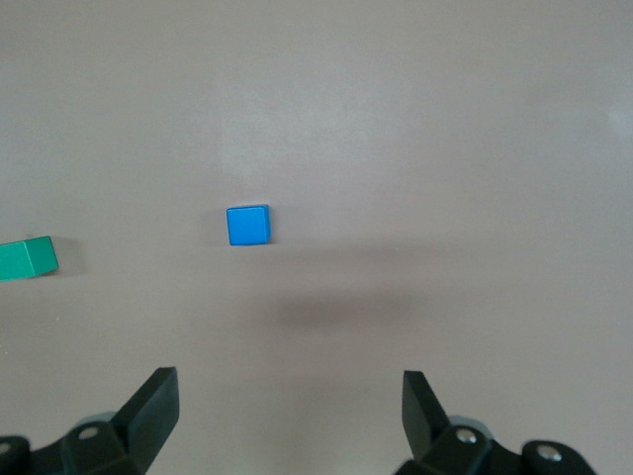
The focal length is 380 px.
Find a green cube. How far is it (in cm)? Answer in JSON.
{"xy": [29, 258], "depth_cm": 50.9}
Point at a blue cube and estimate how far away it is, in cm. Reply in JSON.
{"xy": [248, 225], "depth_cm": 50.2}
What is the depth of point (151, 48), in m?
0.514
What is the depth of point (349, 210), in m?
0.548
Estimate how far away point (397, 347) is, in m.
0.579
